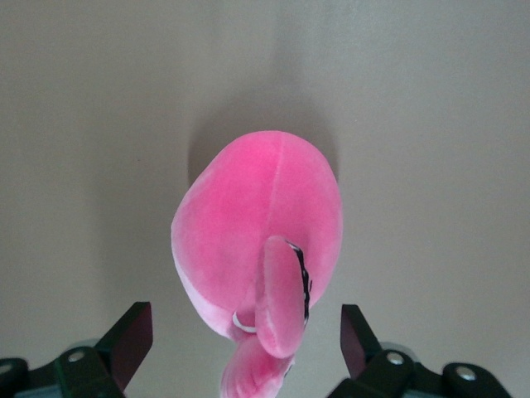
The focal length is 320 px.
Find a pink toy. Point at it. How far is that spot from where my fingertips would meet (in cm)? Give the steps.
Where the fingertips would meet: at (247, 324), depth ≈ 16.4 cm
Pink toy: at (257, 227), depth ≈ 19.4 cm
Ahead = object depth - fingertip depth = 19.4 - 16.4 = 3.0 cm
Right of the fingertips ≈ 0.4 cm
Down from the fingertips ≈ -4.7 cm
Straight-line distance = √(ahead² + right² + down²) = √(3.0² + 0.4² + (-4.7)²) = 5.6 cm
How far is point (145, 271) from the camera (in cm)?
36.9
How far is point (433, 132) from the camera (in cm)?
27.8
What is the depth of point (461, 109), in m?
0.269
